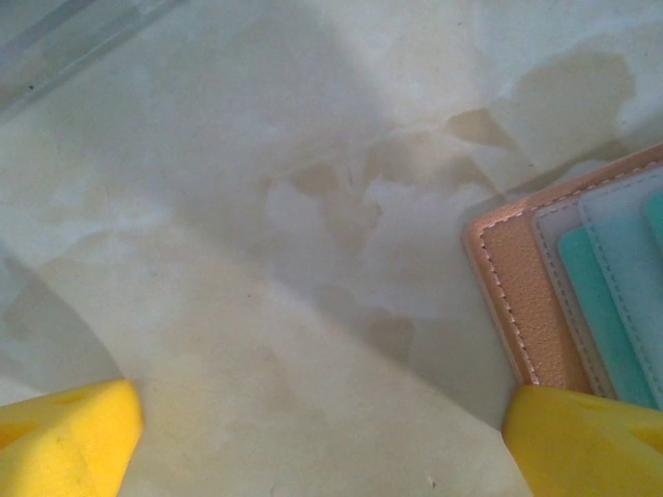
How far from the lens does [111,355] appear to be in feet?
0.310

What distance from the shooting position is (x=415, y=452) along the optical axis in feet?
0.303

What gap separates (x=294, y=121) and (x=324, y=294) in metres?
0.039

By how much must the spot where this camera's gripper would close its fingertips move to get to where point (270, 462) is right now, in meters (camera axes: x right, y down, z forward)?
(-0.013, 0.015, 0.000)

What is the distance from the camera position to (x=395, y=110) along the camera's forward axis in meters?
0.089

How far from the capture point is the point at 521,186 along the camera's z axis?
0.088 meters

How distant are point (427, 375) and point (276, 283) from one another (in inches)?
1.56

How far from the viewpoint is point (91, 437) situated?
0.253ft

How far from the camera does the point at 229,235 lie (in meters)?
0.092

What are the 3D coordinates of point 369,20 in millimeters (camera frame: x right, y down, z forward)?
(10, -50, 88)

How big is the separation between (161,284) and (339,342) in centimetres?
4.3

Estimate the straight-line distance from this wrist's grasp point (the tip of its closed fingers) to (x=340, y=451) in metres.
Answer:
0.012

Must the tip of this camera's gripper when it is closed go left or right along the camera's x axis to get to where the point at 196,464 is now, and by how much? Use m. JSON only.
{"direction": "left", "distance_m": 0.031}

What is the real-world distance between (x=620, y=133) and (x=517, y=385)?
2.33 inches

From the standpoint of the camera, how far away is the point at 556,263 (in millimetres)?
87

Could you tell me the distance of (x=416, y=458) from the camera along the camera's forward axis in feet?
0.303

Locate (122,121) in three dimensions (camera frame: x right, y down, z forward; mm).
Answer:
(-46, -29, 91)

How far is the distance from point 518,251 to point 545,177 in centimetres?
1.7

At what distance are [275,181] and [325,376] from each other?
0.148 ft

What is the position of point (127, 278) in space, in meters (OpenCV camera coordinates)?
(-0.045, 0.006, 0.093)

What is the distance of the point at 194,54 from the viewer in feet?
0.295

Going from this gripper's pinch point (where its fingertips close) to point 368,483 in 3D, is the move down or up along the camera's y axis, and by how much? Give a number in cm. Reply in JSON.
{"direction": "down", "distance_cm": 1.9}
